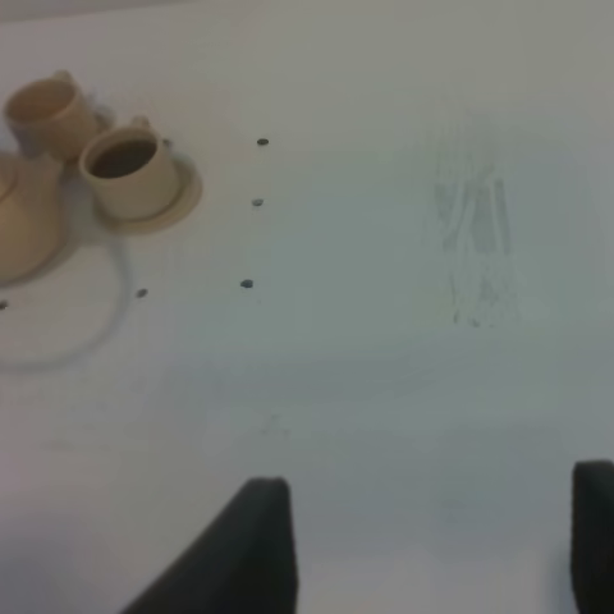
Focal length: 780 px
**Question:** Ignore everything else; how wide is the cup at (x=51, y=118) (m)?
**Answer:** 0.053 m.

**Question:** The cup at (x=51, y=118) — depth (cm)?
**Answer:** 54.7 cm.

